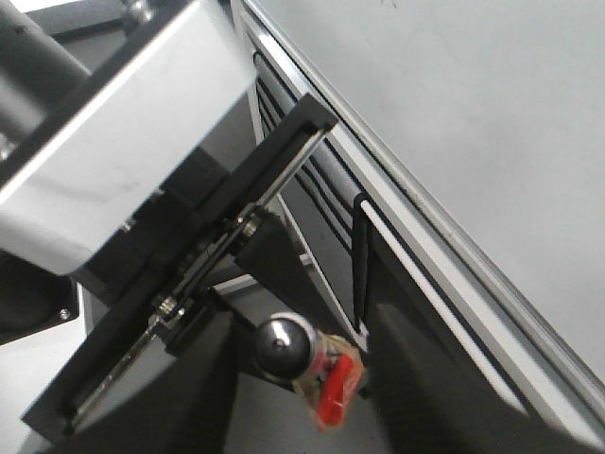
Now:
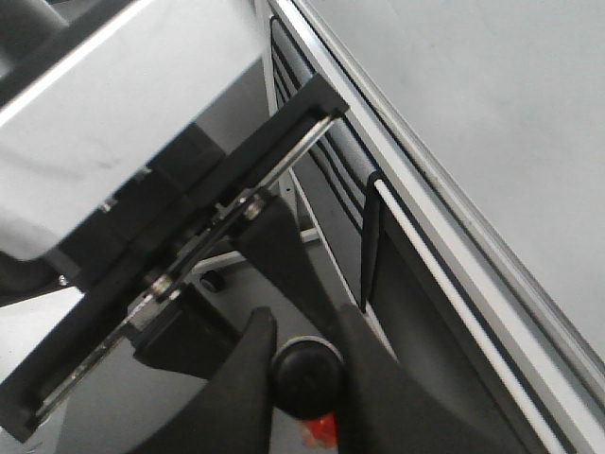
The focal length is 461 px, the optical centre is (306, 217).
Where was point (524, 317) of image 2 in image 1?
[508, 323]
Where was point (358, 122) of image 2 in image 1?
[341, 146]
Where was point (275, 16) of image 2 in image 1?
[258, 51]
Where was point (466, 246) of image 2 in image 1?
[450, 259]
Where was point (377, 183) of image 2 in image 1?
[363, 203]
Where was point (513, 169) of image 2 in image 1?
[485, 182]
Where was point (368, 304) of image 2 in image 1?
[362, 323]
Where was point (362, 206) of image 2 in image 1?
[350, 227]
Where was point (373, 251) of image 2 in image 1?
[364, 271]
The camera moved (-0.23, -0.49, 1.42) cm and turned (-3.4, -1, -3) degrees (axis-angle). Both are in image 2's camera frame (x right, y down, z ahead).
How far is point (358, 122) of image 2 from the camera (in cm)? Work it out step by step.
Match in image 1: (341, 146)
Lens distortion: small
With the camera's turn undone = (341, 146) rotated by (3.4, 1, 3) degrees = (354, 120)
Shift in x = 354 - 358 = -4 px, too small to triangulate
Estimated depth ≈ 47.6 cm
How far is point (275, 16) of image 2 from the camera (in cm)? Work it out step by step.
Match in image 1: (258, 51)
Lens distortion: small
With the camera's turn undone = (258, 51) rotated by (3.4, 1, 3) degrees = (275, 18)
Shift in y = 18 - 16 = 2 px, too small to triangulate
Estimated depth ≈ 73.6 cm
